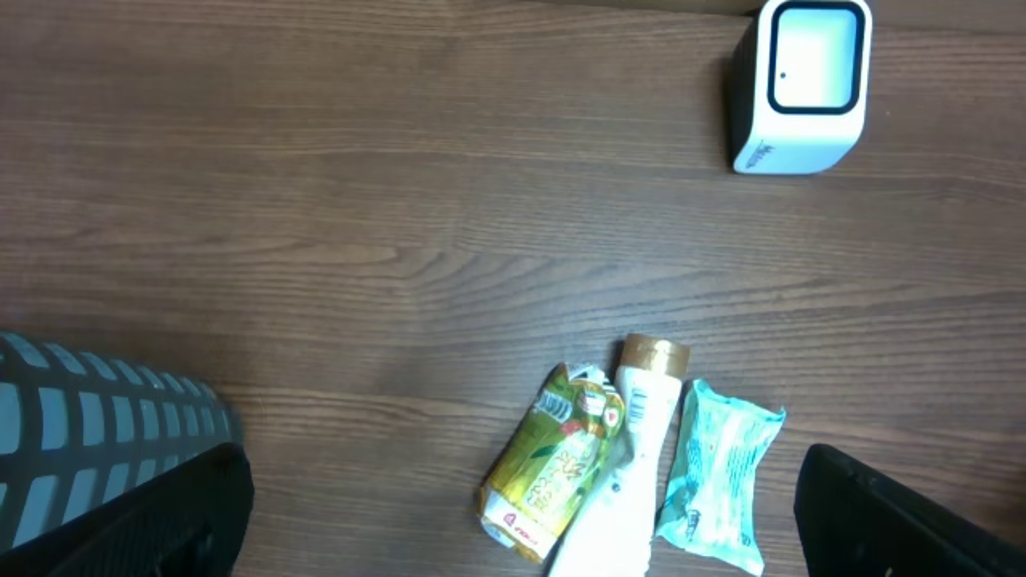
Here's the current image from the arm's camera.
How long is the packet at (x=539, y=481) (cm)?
13.6 centimeters
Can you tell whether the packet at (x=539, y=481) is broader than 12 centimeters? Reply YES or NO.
NO
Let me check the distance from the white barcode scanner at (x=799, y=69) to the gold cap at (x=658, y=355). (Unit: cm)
25.0 centimeters
